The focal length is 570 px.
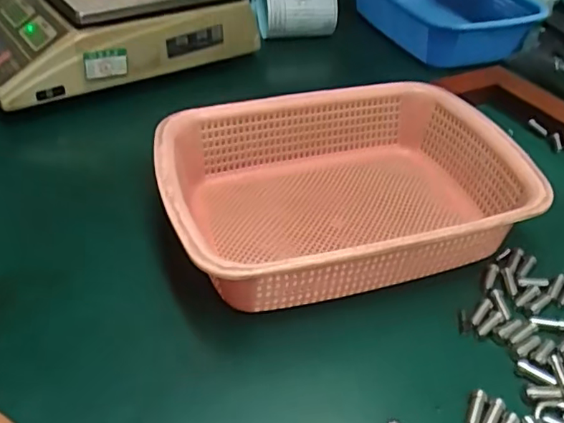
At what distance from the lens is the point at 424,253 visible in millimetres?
425

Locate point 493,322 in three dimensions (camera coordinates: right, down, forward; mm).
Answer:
(161, 84, 428)

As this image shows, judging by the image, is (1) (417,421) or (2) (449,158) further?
(2) (449,158)

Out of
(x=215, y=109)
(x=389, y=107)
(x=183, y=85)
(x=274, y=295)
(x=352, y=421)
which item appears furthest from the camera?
(x=183, y=85)

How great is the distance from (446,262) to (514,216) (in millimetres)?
66

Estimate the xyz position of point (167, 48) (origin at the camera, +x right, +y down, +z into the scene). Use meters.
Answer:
(-0.134, -0.191, 0.662)

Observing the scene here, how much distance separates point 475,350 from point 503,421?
6.1 cm

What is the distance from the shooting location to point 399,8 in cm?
104.1

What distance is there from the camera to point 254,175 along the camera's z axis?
1.819 ft

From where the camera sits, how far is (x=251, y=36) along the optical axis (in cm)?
72.4

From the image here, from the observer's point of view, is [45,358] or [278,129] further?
[278,129]

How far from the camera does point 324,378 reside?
0.39m

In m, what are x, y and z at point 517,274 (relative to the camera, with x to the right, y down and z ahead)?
(0.197, 0.053, 0.469)

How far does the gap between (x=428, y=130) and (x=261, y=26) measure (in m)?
0.37

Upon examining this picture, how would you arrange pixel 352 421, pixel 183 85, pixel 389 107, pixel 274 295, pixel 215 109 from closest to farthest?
pixel 352 421, pixel 274 295, pixel 215 109, pixel 389 107, pixel 183 85

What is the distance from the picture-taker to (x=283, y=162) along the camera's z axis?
569mm

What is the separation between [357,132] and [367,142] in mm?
19

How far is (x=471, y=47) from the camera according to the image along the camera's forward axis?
77.5 centimetres

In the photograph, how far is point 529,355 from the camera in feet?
1.33

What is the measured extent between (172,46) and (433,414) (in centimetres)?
49.7

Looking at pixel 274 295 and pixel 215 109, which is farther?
pixel 215 109

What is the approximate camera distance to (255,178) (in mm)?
554

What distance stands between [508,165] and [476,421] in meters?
0.23
